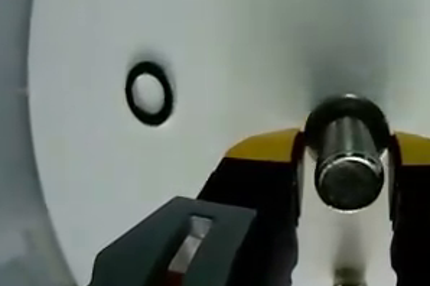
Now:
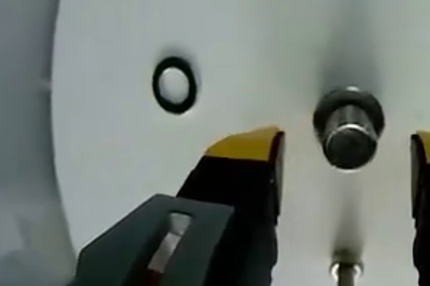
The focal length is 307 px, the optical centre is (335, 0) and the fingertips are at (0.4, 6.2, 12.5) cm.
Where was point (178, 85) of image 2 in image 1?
[153, 93]
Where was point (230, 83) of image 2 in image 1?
[209, 90]
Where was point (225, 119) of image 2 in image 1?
[206, 129]
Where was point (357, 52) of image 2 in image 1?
[350, 54]
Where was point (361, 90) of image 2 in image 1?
[359, 97]
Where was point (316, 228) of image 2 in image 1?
[317, 248]
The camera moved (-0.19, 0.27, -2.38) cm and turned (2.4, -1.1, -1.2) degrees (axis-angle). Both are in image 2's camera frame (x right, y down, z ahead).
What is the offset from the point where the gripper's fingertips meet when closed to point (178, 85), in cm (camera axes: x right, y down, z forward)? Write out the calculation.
Same point in image 1: (153, 93)
Lens distortion: too large to triangulate
Depth by eye: about 16.3 cm
Right of the camera: about -9.5 cm
Down from the camera: about 5.1 cm
Offset = (right, down, depth) - fingertips = (-9.5, 5.1, 16.3) - (0.4, 6.2, 12.5) = (-9.9, -1.1, 3.8) cm
Between the fingers? no
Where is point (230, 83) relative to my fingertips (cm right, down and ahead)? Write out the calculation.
Same point in image 1: (209, 90)
Lens distortion: too large to triangulate
Depth by eye: about 16.4 cm
Right of the camera: about -6.1 cm
Down from the camera: about 4.7 cm
Offset = (right, down, depth) - fingertips = (-6.1, 4.7, 16.4) - (0.4, 6.2, 12.5) = (-6.5, -1.5, 3.9) cm
Between the fingers? no
